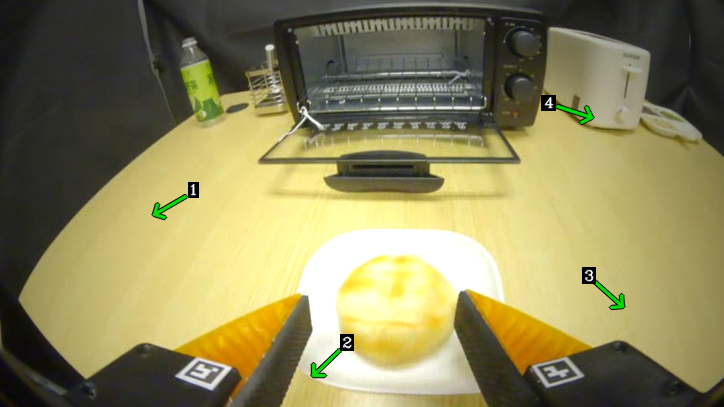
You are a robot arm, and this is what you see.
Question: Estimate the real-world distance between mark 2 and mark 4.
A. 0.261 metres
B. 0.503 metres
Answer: B

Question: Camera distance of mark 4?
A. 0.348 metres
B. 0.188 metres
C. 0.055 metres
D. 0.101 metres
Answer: A

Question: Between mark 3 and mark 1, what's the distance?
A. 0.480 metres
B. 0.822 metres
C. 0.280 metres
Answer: A

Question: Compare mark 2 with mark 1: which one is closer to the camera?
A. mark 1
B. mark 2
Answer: B

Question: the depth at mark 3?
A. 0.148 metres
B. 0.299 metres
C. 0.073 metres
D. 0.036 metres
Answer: A

